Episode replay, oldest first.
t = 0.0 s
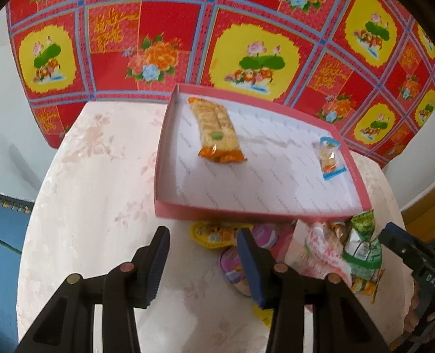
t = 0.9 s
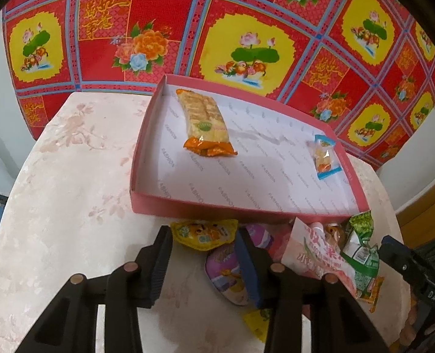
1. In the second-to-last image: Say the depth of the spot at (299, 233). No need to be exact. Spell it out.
One hundred twenty-five millimetres.
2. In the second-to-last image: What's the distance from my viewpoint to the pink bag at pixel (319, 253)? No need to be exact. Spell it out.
One hundred sixteen millimetres.
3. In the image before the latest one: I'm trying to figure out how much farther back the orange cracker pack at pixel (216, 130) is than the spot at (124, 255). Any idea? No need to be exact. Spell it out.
Seventy millimetres.
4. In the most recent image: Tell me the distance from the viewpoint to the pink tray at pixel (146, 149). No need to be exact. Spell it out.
One hundred fifty-eight millimetres.
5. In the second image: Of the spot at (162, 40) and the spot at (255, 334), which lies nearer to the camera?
The spot at (255, 334).
